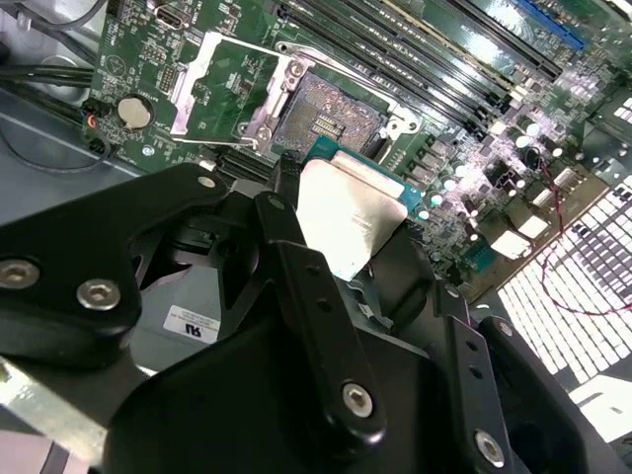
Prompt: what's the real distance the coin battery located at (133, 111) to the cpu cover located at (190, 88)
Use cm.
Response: 7.4

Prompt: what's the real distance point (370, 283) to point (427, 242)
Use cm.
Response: 5.5

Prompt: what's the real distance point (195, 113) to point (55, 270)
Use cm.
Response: 21.2

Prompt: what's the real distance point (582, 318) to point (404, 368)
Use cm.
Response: 19.2

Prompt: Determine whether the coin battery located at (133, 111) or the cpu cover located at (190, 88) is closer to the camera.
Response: cpu cover

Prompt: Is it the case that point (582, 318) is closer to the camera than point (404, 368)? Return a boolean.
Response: False

